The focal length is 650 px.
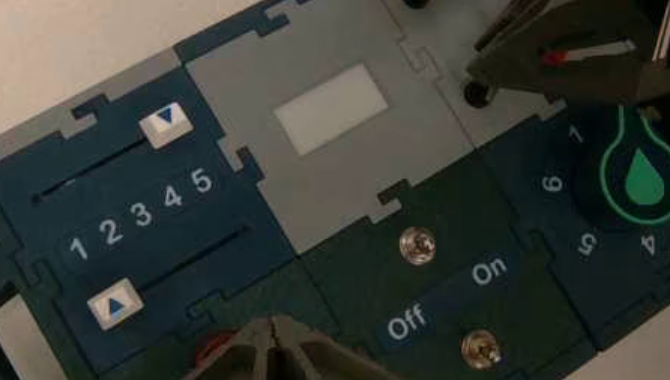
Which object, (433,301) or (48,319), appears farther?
(433,301)

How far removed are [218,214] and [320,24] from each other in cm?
10.2

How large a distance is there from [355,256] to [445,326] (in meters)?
0.051

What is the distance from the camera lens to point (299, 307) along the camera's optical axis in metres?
0.281

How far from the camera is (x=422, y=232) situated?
30.3 cm

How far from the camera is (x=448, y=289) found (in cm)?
30.2

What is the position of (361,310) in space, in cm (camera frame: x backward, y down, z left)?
(-28.9, 5.3, -1.1)

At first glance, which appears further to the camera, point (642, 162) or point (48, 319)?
point (642, 162)

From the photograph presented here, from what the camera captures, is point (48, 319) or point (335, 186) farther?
point (335, 186)

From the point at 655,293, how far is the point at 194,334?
217 mm

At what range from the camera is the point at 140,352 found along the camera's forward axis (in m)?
0.258

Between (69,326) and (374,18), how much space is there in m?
0.197

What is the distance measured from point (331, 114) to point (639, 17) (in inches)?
5.03

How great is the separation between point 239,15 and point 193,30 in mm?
93

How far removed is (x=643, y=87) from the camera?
0.620 ft

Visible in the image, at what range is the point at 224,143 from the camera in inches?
11.28

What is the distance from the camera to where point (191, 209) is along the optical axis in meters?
0.276

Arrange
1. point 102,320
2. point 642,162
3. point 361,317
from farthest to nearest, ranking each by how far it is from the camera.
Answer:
point 642,162 → point 361,317 → point 102,320

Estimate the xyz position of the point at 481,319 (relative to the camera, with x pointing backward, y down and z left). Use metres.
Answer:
(-0.304, 0.059, -0.065)

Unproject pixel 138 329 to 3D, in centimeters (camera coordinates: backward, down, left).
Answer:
(-26.0, 5.8, 8.1)

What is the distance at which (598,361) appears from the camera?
1.349 ft

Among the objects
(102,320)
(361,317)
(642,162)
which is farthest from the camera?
(642,162)

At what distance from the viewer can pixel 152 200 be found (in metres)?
0.272
